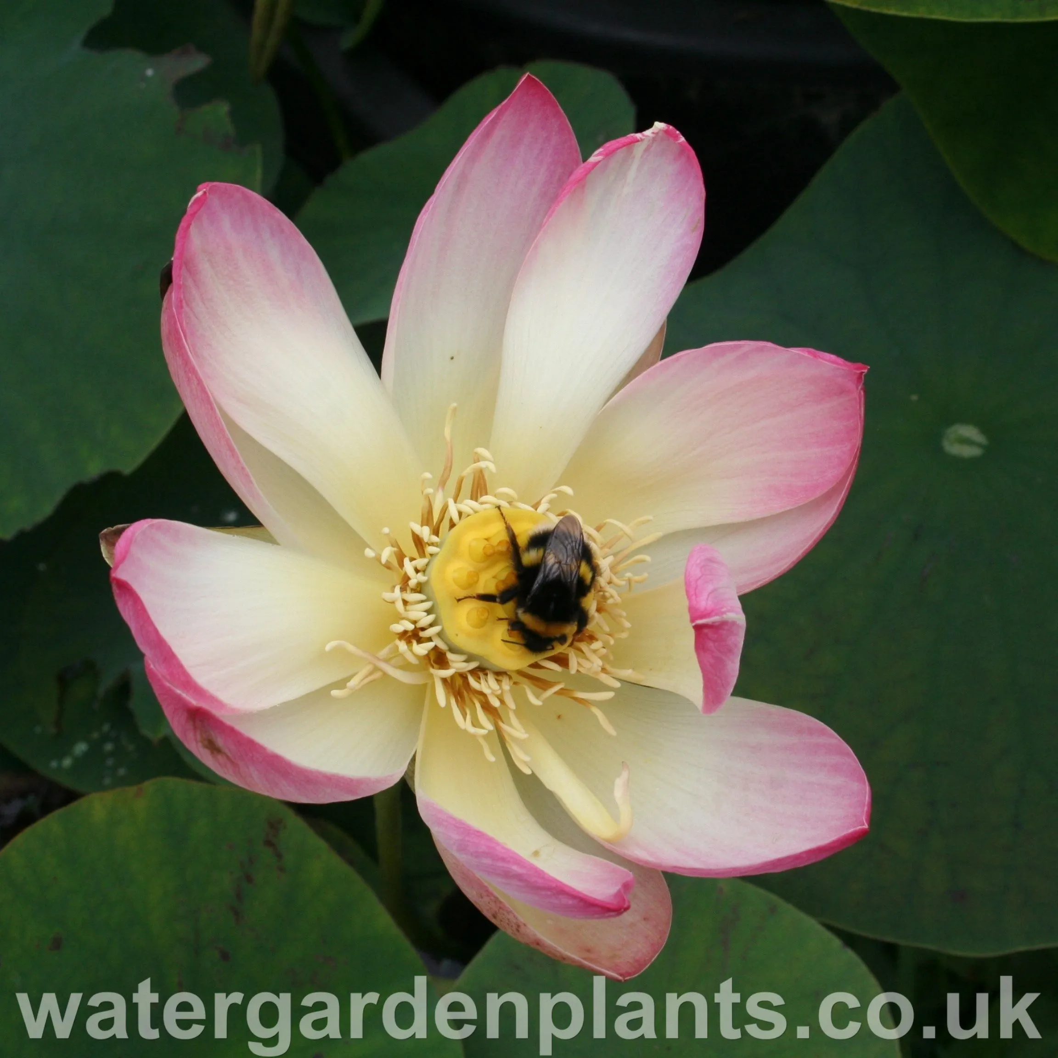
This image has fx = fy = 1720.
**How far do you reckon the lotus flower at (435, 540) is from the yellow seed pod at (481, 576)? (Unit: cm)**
1.0

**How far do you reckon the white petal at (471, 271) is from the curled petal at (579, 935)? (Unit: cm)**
9.3

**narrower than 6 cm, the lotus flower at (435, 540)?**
No.

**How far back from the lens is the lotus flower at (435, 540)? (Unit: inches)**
9.7

